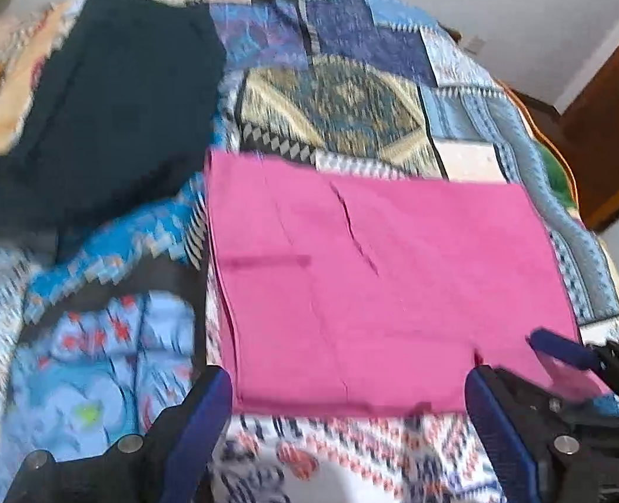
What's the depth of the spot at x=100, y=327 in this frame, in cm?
About 16.0 centimeters from the camera.
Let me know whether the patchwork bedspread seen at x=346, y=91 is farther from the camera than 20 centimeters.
Yes
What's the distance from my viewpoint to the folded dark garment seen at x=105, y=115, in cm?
It's 28.8 centimeters away.
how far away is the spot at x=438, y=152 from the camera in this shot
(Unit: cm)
It's 41.5 centimeters away.
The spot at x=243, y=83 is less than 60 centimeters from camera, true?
Yes
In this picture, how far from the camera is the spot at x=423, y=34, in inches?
About 21.3 inches from the camera.
